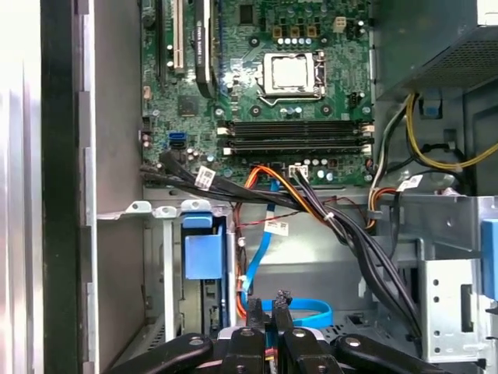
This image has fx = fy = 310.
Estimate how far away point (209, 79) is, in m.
0.264
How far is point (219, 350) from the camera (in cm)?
10.9
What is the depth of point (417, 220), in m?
0.245
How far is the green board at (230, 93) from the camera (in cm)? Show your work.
Physical size ≈ 23.9 cm
Endpoints: (144, 93), (369, 93)
Apparent size = 369 − 144 = 225 px
Depth = focal length × physical size / apparent size = 310 × 23.9 / 225 = 32.9 cm
